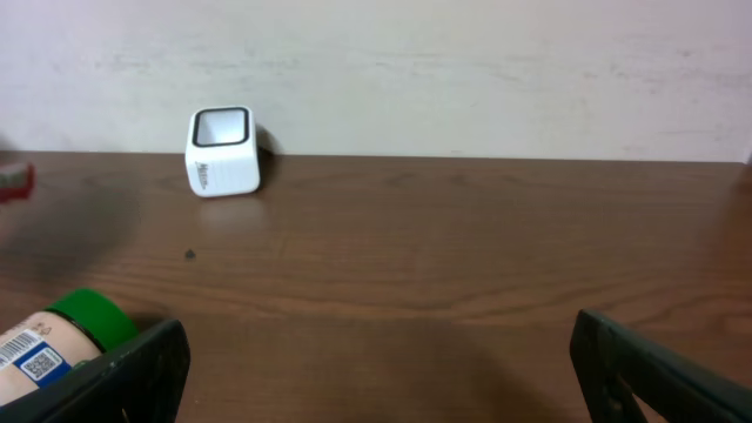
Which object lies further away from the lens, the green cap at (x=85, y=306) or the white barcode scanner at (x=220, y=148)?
white barcode scanner
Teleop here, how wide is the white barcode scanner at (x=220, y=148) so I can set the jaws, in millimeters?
86
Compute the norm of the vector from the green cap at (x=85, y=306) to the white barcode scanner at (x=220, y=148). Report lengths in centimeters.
26.7
